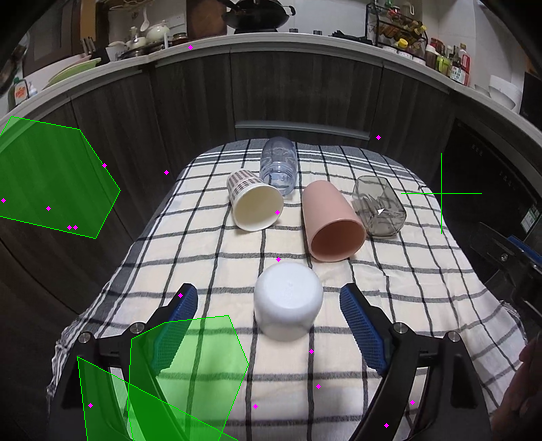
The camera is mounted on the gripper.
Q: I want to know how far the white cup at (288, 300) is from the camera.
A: About 16.5 cm.
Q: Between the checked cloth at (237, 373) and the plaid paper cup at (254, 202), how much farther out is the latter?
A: About 11.0 cm.
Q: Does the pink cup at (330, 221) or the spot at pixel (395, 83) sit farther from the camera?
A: The spot at pixel (395, 83).
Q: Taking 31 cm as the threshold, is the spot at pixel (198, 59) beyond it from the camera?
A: Yep.
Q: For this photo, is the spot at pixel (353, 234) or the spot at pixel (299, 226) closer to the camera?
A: The spot at pixel (353, 234).
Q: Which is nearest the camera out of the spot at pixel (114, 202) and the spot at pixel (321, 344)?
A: The spot at pixel (321, 344).
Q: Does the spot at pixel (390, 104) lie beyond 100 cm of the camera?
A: Nope.
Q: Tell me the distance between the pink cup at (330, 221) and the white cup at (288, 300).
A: About 10.6 cm.
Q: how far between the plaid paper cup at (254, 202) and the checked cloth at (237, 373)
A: About 21.4 cm.
